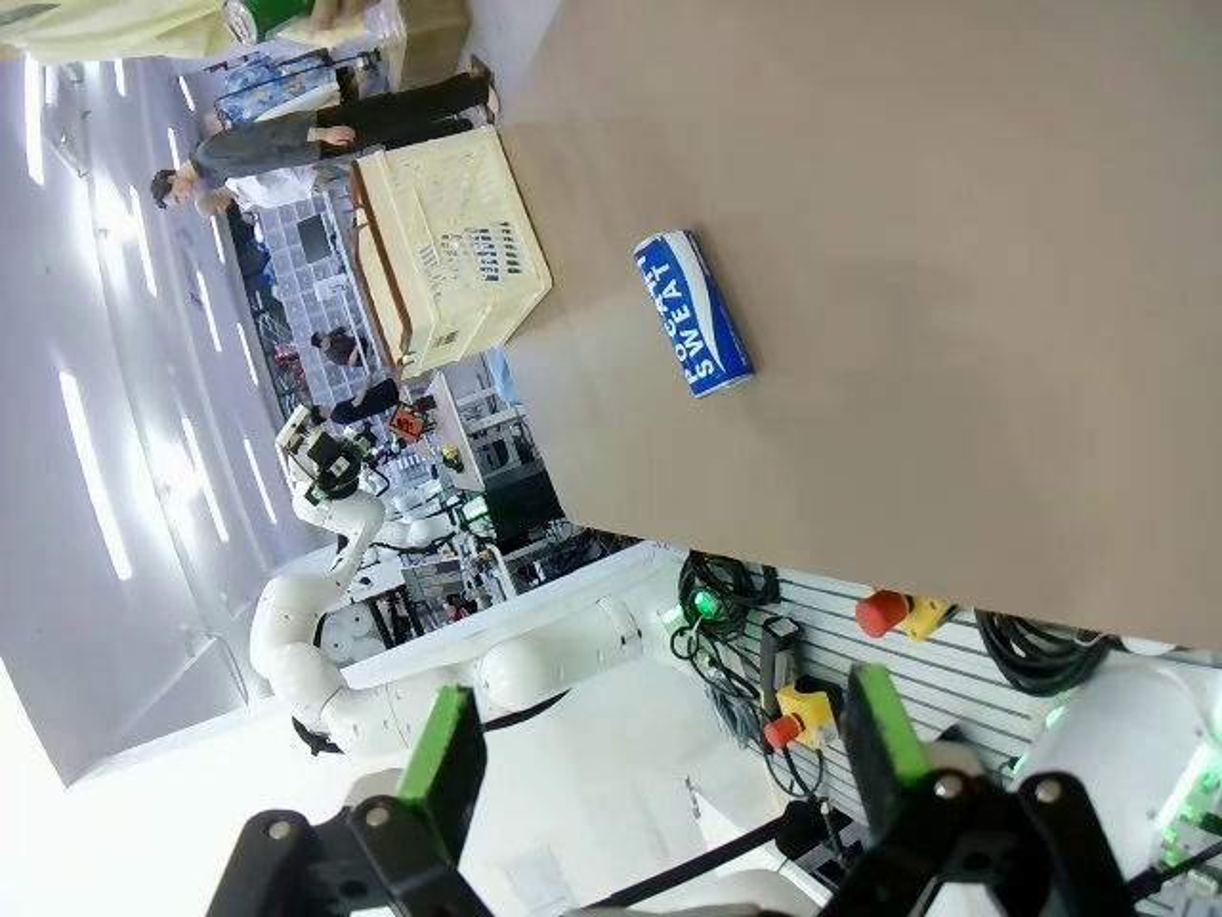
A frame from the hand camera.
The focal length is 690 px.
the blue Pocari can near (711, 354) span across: 4.9cm.
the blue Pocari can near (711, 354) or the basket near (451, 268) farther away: The basket.
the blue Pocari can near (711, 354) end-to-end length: 12.9cm.
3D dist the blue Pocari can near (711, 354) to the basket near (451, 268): 42.4cm.
